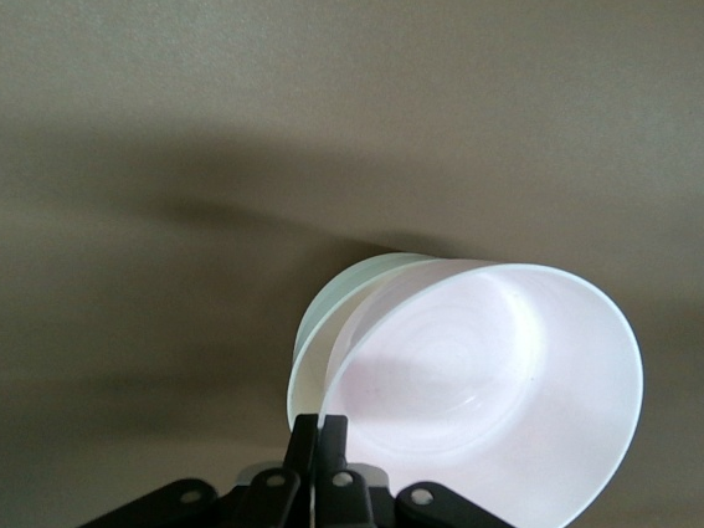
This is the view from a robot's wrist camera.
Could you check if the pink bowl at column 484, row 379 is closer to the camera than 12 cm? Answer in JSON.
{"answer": false}
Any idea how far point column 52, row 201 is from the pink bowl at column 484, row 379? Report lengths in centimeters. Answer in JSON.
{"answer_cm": 19}
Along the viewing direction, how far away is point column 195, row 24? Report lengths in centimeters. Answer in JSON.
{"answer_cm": 18}
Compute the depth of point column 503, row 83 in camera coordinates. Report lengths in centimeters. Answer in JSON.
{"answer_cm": 22}
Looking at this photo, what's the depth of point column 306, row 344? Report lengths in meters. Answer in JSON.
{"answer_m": 0.20}
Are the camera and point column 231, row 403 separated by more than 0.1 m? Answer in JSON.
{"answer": true}
